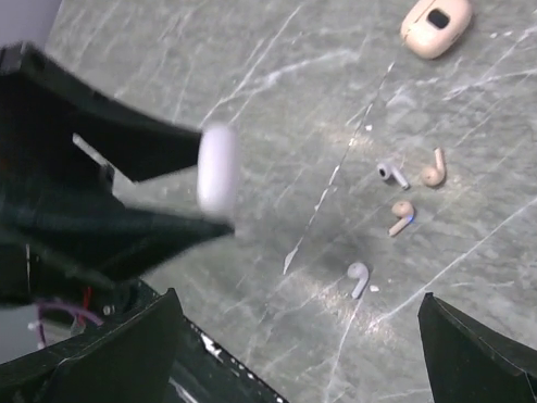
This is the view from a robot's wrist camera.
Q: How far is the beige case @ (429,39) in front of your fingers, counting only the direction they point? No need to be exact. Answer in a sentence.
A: The fingertips would draw even with the beige case after a forward move of 27 centimeters.
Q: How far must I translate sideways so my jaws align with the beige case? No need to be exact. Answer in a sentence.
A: The side-to-side move that centers the gripper on the beige case is 10 centimeters to the right.
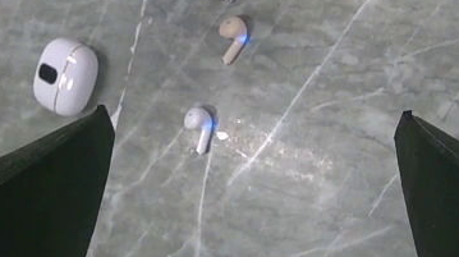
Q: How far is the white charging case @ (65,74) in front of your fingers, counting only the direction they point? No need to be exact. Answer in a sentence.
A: The fingertips would draw even with the white charging case @ (65,74) after a forward move of 14 centimeters.
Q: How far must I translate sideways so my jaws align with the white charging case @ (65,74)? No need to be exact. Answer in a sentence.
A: The side-to-side move that centers the gripper on the white charging case @ (65,74) is 14 centimeters to the left.
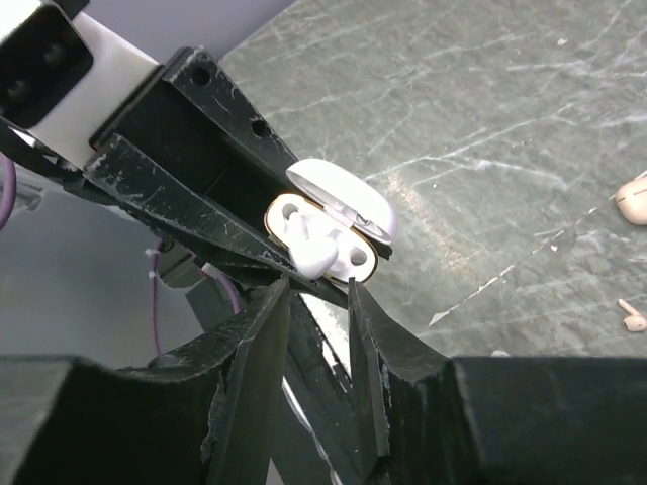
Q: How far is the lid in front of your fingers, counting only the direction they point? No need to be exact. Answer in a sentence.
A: The fingertips would draw even with the lid after a forward move of 3 centimeters.
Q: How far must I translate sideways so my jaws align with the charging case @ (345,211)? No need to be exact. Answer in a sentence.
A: The side-to-side move that centers the gripper on the charging case is 1 centimeter to the right.
